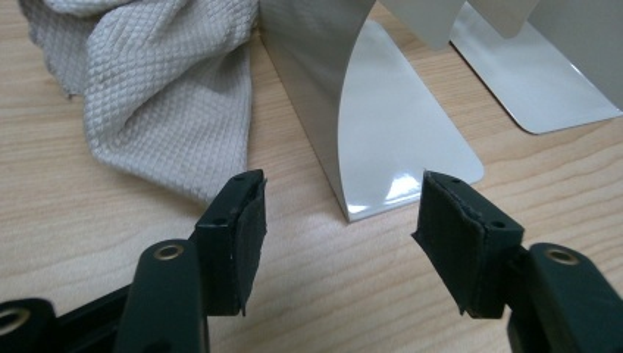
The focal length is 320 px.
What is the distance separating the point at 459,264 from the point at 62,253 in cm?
13.7

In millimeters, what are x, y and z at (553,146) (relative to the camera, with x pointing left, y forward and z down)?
(-142, 187, -18)

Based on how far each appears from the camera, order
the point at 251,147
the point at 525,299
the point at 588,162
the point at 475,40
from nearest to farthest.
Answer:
the point at 525,299 < the point at 251,147 < the point at 588,162 < the point at 475,40

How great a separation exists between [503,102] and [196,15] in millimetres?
185

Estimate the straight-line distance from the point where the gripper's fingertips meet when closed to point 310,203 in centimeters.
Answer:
3.3

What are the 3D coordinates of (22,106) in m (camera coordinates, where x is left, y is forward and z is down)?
(0.138, 0.151, -0.033)

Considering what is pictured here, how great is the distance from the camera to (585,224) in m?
0.160

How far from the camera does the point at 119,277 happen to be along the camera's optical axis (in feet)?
0.387

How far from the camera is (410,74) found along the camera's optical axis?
20.2 cm

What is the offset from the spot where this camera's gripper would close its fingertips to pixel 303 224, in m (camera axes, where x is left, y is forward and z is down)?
(0.013, 0.026, 0.013)

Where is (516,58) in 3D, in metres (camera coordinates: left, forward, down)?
(-0.148, 0.229, -0.086)

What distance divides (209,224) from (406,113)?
0.145 metres

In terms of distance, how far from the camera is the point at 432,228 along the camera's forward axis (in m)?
0.091

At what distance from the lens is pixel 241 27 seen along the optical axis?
156 mm

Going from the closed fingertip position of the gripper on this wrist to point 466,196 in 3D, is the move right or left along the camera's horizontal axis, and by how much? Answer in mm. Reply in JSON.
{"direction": "right", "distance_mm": 30}

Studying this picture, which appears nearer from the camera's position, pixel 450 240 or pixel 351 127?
pixel 450 240

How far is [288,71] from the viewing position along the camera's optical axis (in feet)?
0.532

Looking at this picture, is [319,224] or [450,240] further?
[319,224]

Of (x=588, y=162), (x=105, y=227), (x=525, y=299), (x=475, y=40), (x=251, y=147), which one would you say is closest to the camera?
(x=525, y=299)

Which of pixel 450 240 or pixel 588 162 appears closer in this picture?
pixel 450 240

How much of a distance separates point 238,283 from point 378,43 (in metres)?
0.193

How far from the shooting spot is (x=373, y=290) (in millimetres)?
129

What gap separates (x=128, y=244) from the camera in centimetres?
12.4

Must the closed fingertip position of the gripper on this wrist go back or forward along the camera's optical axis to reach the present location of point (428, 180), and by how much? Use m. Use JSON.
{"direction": "back", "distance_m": 0.020}

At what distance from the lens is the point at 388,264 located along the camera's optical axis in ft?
0.444

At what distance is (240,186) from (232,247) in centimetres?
2.1
